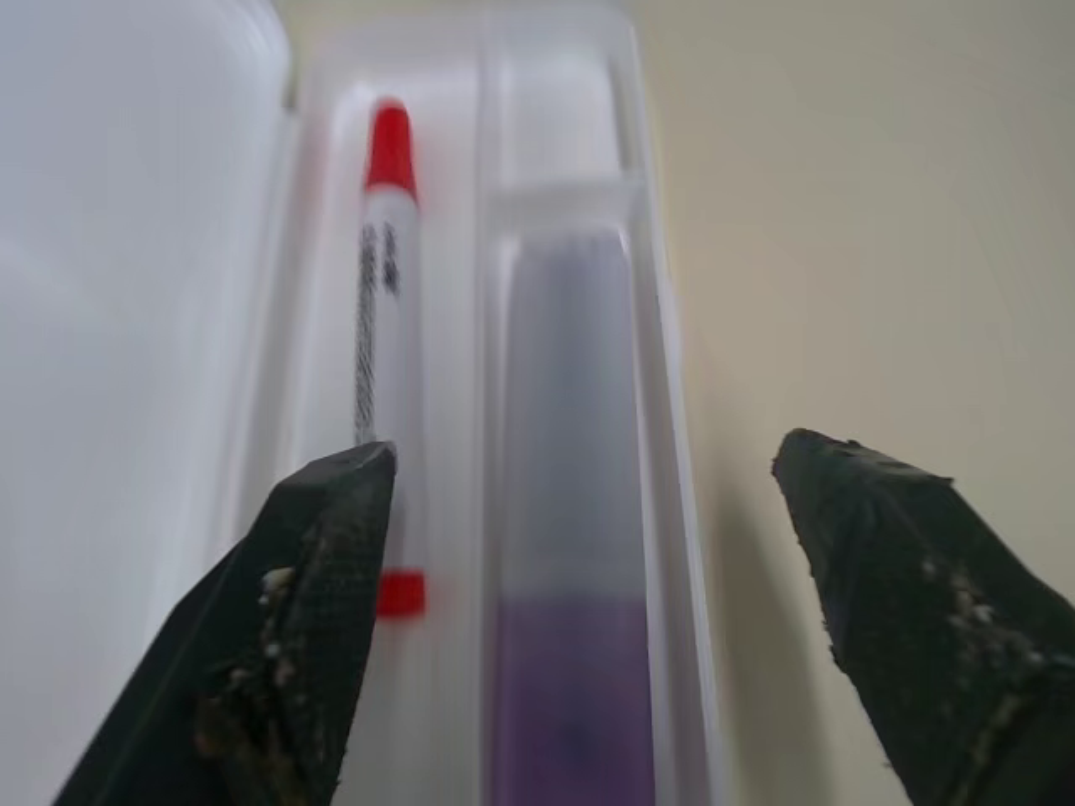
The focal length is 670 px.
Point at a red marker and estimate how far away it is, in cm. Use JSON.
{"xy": [390, 395], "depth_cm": 14.2}
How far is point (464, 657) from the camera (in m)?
0.120
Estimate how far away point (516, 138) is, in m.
0.166
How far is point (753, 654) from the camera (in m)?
0.118
